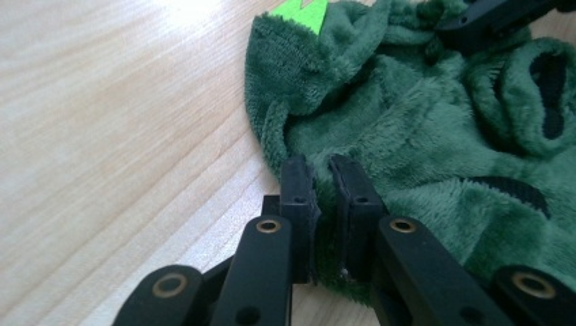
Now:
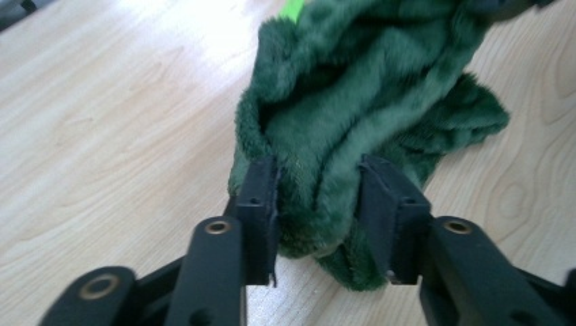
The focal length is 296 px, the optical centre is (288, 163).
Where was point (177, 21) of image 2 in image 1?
out of view
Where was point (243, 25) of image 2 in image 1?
out of view
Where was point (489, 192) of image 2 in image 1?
hidden
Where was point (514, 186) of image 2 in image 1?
hidden
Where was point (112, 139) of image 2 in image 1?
out of view
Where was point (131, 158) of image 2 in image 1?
[22, 68]
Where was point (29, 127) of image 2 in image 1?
out of view
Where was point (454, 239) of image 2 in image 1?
on the gripper
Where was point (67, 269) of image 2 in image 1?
out of view
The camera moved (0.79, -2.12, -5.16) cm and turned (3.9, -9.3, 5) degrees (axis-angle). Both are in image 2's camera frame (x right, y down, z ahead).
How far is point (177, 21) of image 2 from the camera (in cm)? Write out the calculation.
Match in image 1: out of view, so can't triangulate
Estimated depth ~ 28.7 cm
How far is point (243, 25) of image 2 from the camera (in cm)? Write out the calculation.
Match in image 1: out of view, so can't triangulate
Estimated depth ~ 27.4 cm
